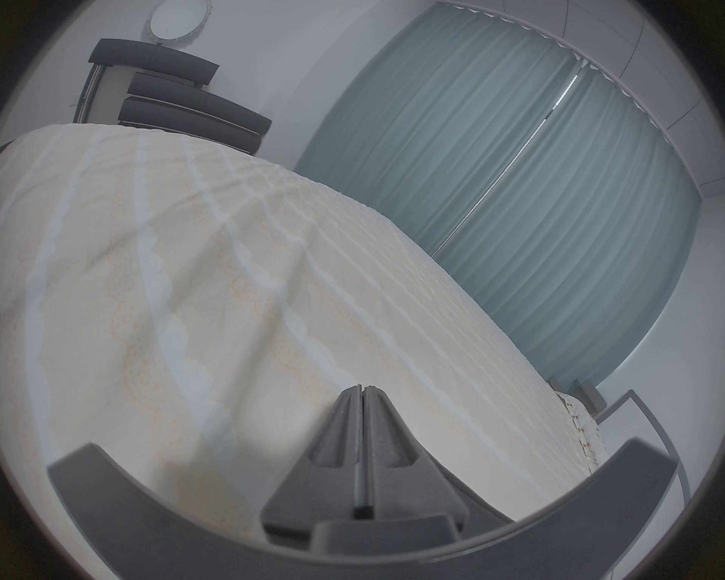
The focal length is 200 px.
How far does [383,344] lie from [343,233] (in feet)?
0.813

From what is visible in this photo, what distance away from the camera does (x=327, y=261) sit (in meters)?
0.235

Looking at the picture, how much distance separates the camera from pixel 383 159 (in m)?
1.387

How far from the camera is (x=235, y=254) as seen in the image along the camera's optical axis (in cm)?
14.0

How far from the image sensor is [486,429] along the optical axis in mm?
170

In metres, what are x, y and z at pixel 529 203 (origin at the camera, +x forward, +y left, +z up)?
(0.958, -1.081, 0.559)

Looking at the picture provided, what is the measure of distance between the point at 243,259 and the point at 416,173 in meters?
1.504

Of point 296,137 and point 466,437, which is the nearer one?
point 466,437

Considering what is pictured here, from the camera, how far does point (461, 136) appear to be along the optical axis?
1076 millimetres

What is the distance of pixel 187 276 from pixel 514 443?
39.1cm

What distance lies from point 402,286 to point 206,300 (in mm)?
296

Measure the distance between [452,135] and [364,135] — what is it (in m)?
0.735

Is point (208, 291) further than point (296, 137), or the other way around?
point (296, 137)

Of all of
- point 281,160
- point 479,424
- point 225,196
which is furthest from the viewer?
point 281,160

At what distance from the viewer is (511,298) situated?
110.7cm

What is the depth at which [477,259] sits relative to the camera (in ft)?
3.880

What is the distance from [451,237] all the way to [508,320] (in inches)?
27.33

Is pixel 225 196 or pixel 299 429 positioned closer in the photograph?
pixel 299 429

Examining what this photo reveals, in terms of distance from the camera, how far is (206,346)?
8.1 centimetres

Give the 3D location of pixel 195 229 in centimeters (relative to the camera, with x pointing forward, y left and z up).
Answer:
(12.8, 13.8, 5.1)

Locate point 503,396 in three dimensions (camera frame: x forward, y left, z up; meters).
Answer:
(0.267, -0.244, -0.183)

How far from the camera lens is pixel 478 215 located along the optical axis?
3.727 ft

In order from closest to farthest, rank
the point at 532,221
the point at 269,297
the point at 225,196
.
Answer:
the point at 269,297, the point at 225,196, the point at 532,221
